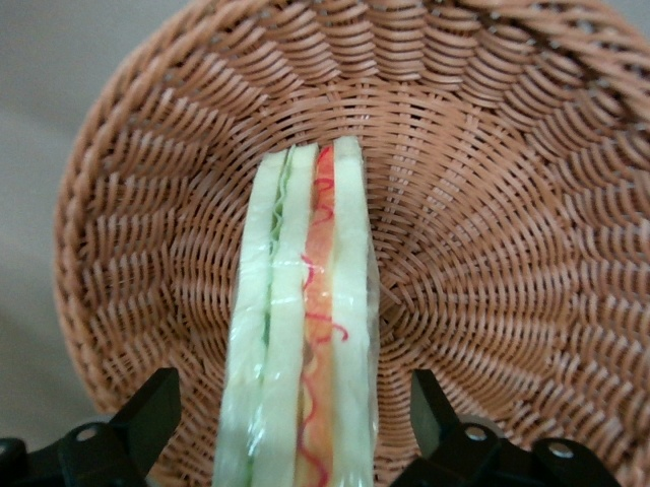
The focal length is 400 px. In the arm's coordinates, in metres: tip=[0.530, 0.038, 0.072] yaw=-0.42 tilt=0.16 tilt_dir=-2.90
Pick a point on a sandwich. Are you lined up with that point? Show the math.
Sandwich: at (305, 324)
Going straight down, the gripper lands at: (298, 374)
Gap right in the picture ≈ 0.007 m
Gap up in the picture ≈ 0.034 m
Picture right, in the arm's axes = (cos(yaw), sin(yaw)) = (cos(-0.42), sin(-0.42)) = (0.913, -0.408)
Picture up, in the arm's axes = (-sin(yaw), cos(yaw)) = (0.408, 0.913)
Move = gap right * picture right + gap up * picture up = 0.007 * (0.913, -0.408) + 0.034 * (0.408, 0.913) = (0.020, 0.028) m
Target = tip + move = (0.530, 0.038) + (0.020, 0.028) = (0.550, 0.066) m
Length of the move = sqrt(0.020^2 + 0.028^2) = 0.034 m
Lined up (within 0.02 m)? 0.034 >= 0.02, so no
